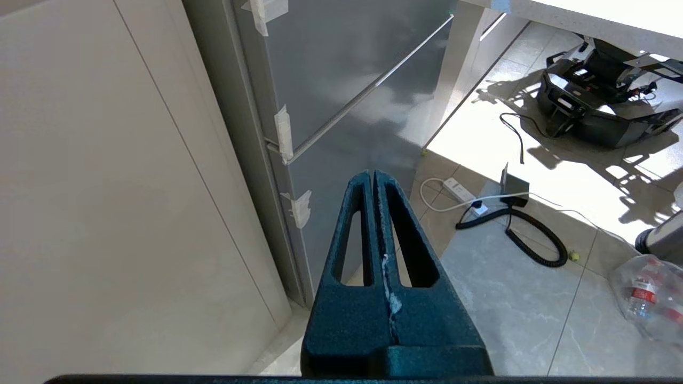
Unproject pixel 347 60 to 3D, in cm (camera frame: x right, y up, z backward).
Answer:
(0.8, 19.8, -51.0)

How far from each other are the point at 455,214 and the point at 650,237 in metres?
0.675

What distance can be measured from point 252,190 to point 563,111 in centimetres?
150.8

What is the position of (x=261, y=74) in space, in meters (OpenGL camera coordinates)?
(-0.090, 0.136, -0.395)

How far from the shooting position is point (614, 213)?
4.545ft

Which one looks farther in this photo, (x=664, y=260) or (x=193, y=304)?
(x=664, y=260)

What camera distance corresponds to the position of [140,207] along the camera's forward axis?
41.2 centimetres

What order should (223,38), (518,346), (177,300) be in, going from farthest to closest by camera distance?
(518,346), (177,300), (223,38)

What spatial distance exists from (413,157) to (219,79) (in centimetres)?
79.0

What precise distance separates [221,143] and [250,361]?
778 mm

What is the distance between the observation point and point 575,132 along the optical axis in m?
1.616

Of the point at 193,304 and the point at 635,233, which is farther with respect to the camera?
the point at 635,233

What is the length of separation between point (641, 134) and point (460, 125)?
76.3 centimetres

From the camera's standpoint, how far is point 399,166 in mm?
1030

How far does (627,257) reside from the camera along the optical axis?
4.155 ft

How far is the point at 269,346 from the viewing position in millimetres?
1084

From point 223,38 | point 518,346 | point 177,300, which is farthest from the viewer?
point 518,346

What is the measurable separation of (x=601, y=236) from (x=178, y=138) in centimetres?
150.0

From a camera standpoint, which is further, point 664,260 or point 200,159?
point 664,260

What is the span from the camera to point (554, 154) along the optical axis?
1582 millimetres

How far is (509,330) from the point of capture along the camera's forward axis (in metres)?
1.118

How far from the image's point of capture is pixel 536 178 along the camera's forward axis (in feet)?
4.920

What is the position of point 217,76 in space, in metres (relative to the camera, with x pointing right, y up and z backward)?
(-0.148, 0.143, -0.419)
